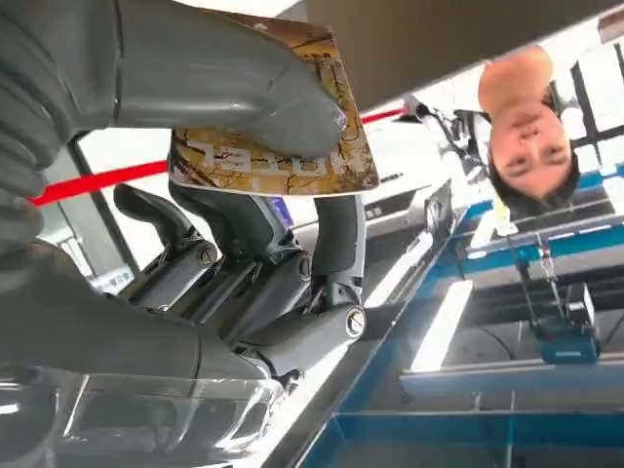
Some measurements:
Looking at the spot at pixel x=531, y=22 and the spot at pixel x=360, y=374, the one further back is the spot at pixel x=360, y=374.
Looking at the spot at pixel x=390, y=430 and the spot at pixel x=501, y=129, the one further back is the spot at pixel x=390, y=430.
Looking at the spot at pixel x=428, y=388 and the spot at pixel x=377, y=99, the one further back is the spot at pixel x=428, y=388.
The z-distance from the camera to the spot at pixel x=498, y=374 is 2.45 meters.
